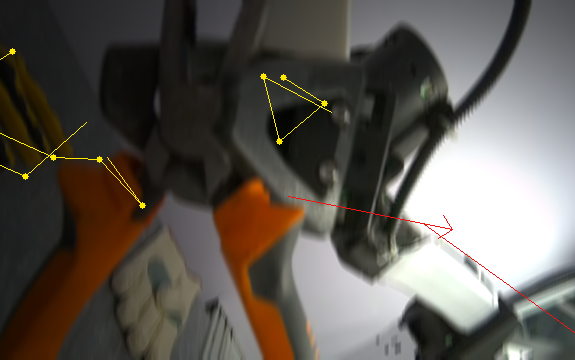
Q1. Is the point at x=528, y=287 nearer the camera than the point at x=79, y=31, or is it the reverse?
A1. the point at x=79, y=31

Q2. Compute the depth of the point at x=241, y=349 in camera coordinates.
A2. 29.9 inches

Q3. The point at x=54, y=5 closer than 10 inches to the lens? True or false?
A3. false

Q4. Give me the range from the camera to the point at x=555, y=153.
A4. 27.1 inches

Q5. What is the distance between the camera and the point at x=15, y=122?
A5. 14.1 inches

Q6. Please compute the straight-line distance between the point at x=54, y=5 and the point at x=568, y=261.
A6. 46.0 inches

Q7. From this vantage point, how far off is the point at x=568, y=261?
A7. 29.0 inches

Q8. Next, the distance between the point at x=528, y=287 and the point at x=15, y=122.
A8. 38.6 inches

